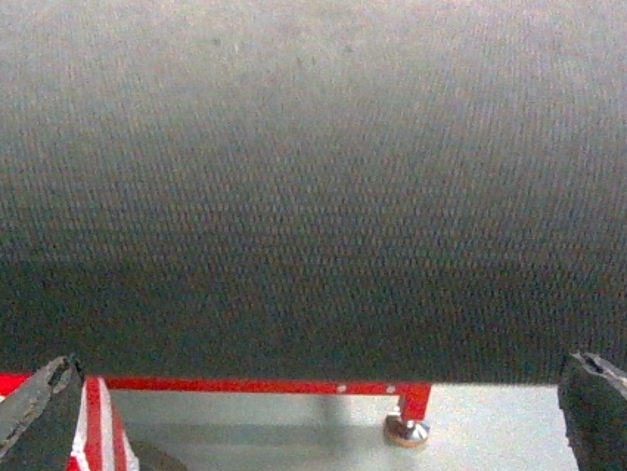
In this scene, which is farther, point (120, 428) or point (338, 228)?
point (120, 428)

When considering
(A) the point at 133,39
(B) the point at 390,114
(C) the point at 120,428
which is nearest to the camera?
(B) the point at 390,114

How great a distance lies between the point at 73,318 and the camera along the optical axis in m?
0.139

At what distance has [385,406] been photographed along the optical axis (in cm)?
101.3

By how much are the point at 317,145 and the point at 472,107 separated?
4.9 centimetres

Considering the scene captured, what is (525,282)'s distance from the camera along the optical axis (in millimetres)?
145

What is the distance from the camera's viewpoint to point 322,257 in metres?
0.139

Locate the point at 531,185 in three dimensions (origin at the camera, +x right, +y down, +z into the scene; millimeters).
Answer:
(53, -12, 148)

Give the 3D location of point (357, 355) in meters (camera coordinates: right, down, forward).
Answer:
(0.011, 0.030, 0.148)

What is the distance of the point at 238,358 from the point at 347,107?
73mm

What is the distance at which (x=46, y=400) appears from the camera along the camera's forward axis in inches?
3.26

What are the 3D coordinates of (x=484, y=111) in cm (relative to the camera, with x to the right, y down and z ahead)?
(4.7, -3.4, 16.7)

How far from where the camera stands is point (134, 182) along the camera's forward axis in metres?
0.139

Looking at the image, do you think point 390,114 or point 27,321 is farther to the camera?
point 390,114

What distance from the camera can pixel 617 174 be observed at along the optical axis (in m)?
0.153

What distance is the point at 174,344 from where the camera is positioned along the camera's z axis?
0.144 meters

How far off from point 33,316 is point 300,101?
0.090m

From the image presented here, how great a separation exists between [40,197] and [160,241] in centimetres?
3.1

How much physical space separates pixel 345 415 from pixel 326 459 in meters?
0.087

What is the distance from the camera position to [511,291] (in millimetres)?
145

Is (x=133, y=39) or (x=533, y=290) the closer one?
(x=533, y=290)

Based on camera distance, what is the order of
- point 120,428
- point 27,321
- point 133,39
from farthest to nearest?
point 120,428 > point 133,39 > point 27,321

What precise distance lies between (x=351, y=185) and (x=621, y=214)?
0.065m
